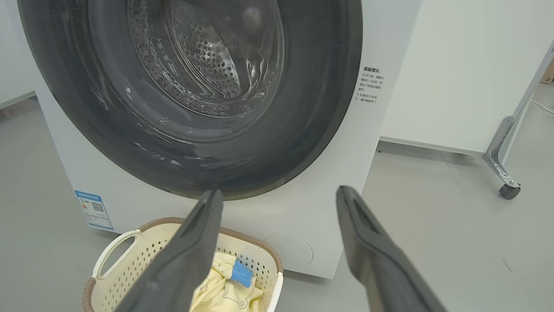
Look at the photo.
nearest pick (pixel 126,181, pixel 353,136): pixel 353,136
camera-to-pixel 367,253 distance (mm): 84
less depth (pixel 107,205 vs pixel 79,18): pixel 79,18
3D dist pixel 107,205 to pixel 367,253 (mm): 663
